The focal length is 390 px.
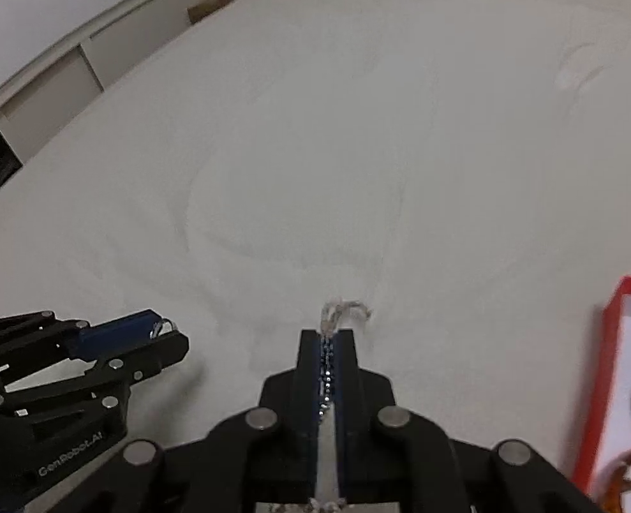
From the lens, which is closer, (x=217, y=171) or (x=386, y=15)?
(x=217, y=171)

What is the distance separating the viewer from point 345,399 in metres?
0.09

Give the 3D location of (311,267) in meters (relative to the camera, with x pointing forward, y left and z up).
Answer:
(0.293, 0.003, -0.008)

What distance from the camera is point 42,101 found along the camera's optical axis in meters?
1.08

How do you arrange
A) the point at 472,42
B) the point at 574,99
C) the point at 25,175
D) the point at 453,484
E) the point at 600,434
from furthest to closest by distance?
the point at 25,175 → the point at 472,42 → the point at 574,99 → the point at 600,434 → the point at 453,484

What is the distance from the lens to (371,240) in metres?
0.29

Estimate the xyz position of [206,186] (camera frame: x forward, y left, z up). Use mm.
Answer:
(393, 113, 72)

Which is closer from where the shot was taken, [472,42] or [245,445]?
[245,445]

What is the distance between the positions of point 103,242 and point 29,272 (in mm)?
131

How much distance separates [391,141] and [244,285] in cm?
19.8

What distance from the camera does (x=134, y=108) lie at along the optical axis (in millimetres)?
612

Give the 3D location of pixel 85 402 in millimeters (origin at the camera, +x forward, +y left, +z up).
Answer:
(132, 93, -60)

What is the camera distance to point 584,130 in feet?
1.03

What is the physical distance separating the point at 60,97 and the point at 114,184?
109.0 cm

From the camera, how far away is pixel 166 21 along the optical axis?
1.43 m

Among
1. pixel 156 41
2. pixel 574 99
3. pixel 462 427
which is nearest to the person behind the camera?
pixel 462 427

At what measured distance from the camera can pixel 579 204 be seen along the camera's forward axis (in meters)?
0.26

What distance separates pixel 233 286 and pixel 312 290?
65 millimetres

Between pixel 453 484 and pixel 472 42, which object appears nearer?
pixel 453 484

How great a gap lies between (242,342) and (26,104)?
1370 mm

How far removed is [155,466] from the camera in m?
0.06

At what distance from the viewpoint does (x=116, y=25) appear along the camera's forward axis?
1.22 m

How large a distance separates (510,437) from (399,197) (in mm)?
205
